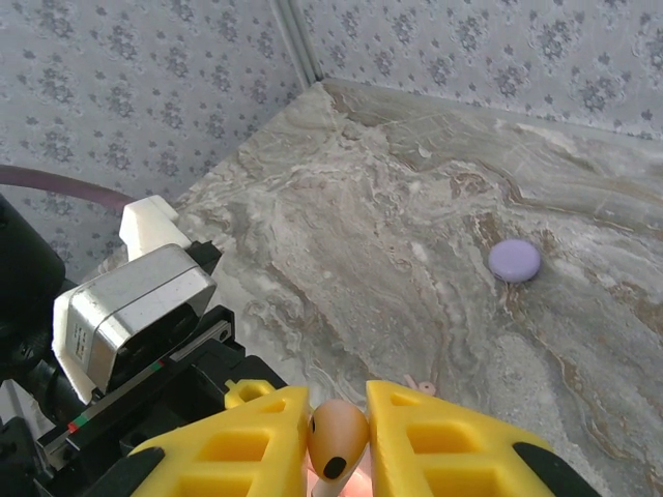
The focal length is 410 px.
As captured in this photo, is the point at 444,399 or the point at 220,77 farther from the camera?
the point at 220,77

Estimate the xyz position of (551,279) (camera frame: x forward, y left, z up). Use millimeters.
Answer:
(406, -221, -30)

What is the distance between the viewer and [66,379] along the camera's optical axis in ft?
0.63

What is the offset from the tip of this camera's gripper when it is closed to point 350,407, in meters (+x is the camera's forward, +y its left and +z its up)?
(-0.007, -0.003, 0.002)

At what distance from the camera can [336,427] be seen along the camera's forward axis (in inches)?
3.22

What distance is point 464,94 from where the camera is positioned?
639 millimetres

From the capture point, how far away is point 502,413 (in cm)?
34.5

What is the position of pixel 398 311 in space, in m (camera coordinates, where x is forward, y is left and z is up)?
(0.438, -0.071, -0.067)

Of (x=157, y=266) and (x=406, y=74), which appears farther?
(x=406, y=74)

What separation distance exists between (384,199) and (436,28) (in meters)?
0.27

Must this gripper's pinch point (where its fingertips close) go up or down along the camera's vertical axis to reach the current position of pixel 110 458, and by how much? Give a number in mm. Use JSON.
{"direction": "down", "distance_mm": 47}

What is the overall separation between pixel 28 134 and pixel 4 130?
0.03m

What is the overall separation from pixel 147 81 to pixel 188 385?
0.63 metres

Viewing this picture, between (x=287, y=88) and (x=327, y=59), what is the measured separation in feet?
0.34

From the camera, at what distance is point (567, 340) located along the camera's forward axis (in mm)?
366

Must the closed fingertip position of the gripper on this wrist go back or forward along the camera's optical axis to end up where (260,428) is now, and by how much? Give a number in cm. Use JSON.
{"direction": "back", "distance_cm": 2.3}

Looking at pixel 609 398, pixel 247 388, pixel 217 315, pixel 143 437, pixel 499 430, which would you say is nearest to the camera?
pixel 499 430

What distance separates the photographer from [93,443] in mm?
147

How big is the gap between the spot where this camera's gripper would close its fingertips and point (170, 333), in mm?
82

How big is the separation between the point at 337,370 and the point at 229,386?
9.97 inches

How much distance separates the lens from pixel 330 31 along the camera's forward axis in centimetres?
74.9

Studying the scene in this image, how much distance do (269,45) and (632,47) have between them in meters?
0.59

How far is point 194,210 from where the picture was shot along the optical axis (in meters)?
0.67

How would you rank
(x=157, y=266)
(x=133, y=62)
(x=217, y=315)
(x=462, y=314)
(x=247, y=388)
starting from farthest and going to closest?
(x=133, y=62) → (x=462, y=314) → (x=217, y=315) → (x=247, y=388) → (x=157, y=266)

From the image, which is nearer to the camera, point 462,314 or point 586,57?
point 462,314

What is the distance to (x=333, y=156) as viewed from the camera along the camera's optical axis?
645 mm

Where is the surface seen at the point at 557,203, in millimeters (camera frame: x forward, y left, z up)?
(461, -258, 52)
